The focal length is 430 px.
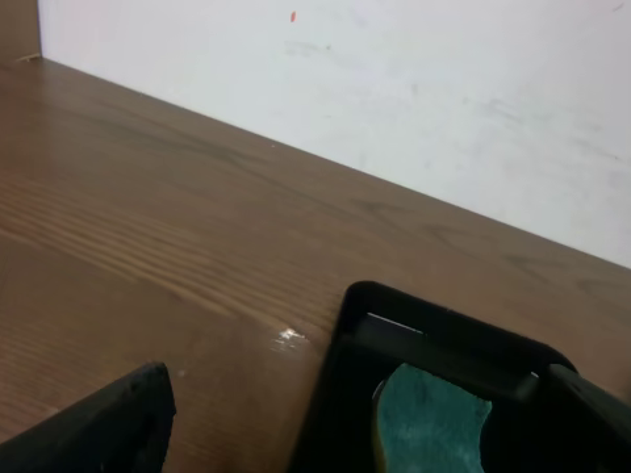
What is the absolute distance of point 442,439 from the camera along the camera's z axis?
246 millimetres

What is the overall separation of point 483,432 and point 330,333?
131mm

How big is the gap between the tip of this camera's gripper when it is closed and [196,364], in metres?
0.215

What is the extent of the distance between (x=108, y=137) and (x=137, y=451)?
1.635 feet

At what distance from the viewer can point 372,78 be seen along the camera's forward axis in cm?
55.3

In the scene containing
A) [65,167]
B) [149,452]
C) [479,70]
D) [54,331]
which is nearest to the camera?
[149,452]

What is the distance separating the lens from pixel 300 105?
596 millimetres

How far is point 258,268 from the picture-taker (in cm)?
38.4

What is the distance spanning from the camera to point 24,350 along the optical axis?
26.8 cm

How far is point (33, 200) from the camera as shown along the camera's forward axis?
0.387 m

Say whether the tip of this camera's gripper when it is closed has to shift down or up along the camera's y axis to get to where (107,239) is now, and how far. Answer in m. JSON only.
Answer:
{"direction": "up", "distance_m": 0.031}

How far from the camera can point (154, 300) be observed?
32.5 cm

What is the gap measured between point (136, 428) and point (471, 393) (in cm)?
25.0

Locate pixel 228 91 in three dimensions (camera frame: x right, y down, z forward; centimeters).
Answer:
(-12.2, -20.5, 61.4)

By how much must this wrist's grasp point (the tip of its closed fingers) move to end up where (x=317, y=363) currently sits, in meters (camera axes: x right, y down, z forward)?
(-0.006, 0.059, 0.217)

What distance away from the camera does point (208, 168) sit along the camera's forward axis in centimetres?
51.1

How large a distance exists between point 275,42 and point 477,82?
0.874 ft

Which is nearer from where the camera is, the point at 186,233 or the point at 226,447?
the point at 226,447

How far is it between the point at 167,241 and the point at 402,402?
9.54 inches

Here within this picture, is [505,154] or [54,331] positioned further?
[505,154]

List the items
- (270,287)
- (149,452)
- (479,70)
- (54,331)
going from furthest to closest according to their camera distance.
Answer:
(479,70)
(270,287)
(54,331)
(149,452)

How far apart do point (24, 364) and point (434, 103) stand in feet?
1.635

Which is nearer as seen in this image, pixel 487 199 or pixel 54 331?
pixel 54 331

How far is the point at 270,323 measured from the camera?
33.3 cm

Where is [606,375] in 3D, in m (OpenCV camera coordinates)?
(0.274, 0.131, 0.376)

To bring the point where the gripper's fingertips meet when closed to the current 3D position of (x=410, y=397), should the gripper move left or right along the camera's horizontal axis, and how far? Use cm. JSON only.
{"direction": "right", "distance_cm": 5.2}

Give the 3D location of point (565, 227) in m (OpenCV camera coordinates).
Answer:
(0.361, -0.012, 0.583)
